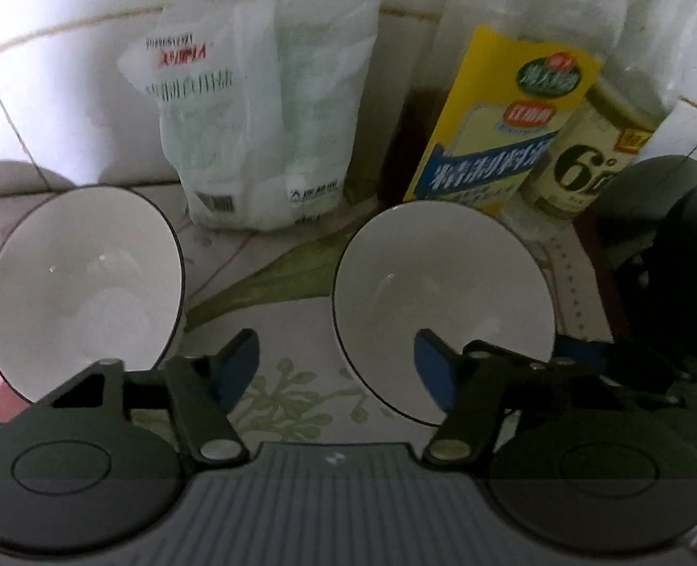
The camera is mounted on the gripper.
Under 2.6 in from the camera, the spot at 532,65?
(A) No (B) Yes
A
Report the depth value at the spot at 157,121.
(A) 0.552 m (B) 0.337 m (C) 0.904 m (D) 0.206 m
D
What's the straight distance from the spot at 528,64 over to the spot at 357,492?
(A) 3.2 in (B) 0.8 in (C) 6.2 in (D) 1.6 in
C
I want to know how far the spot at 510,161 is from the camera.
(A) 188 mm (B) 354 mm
A
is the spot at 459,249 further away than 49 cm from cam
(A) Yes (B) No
B
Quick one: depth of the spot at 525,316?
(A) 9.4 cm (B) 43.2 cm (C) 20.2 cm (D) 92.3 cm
C
